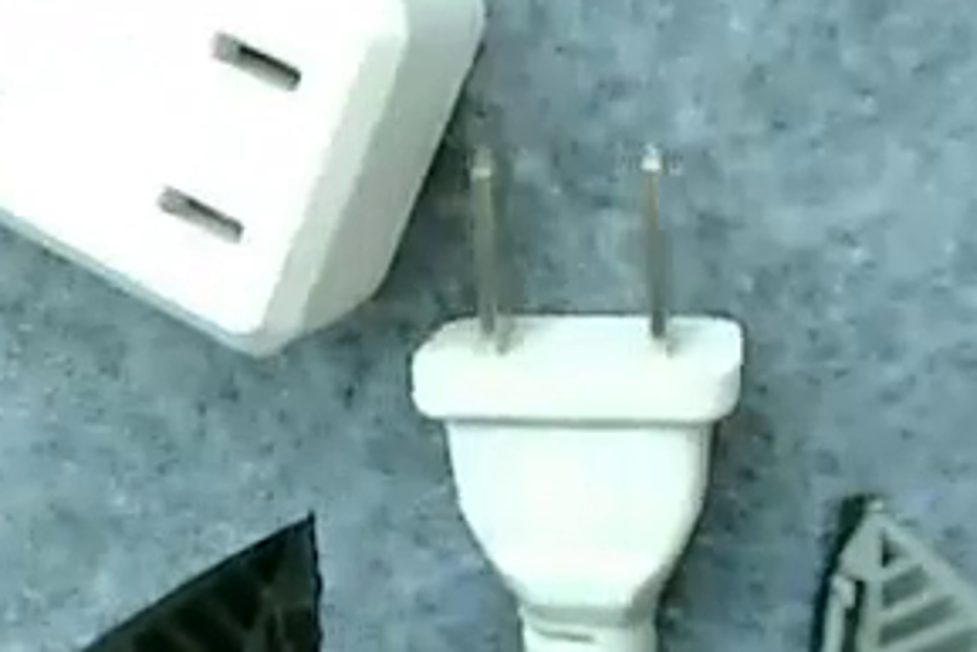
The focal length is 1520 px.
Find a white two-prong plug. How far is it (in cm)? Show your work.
Location: (576, 420)
Opposite edges: (449, 433), (704, 496)
Apparent span = sqrt((704 - 449)^2 + (496 - 433)^2) = 263 px
Physical span ≈ 2.0 cm
Distance from the camera = focal length * physical span / apparent span = 1520 * 2.0 / 263 = 11.6 cm
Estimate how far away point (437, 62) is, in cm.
11.1
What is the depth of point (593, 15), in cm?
11.6
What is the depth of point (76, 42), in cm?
11.0
